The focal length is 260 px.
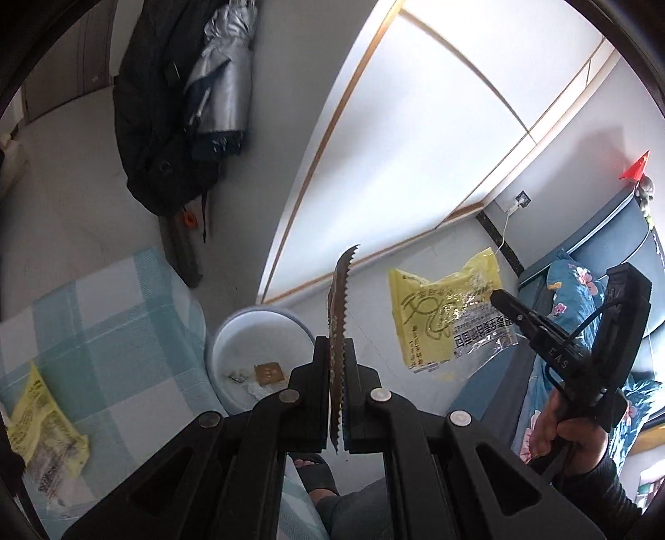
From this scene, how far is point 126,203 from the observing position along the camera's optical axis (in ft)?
2.079

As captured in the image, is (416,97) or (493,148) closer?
(416,97)

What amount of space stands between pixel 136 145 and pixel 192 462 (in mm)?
377

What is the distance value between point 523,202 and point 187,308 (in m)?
1.684

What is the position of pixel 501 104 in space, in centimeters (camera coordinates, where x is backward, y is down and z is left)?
(-31.0, -33.6, -31.9)

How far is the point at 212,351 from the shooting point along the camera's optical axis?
1.232 feet

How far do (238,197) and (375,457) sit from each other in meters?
0.703

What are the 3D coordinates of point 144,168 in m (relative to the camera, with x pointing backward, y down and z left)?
(-0.252, -0.156, 0.252)

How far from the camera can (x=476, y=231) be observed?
4.600 ft

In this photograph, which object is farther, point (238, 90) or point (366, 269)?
point (366, 269)

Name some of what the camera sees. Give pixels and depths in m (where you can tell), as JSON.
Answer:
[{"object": "white bin", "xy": [259, 332], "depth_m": 0.511}, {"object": "brown wrapper", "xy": [338, 328]}, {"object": "small brown packet", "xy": [269, 373], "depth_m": 0.550}, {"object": "blue checked cloth", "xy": [104, 332]}, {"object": "yellow bag", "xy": [446, 316], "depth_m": 0.189}]

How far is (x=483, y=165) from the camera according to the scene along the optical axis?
0.591 metres

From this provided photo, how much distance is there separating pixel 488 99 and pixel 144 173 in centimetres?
53.7

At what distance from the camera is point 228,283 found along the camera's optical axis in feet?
2.012

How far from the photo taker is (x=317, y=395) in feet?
0.249

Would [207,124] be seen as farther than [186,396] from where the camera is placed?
Yes

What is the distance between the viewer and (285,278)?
483 mm

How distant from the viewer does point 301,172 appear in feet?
0.789
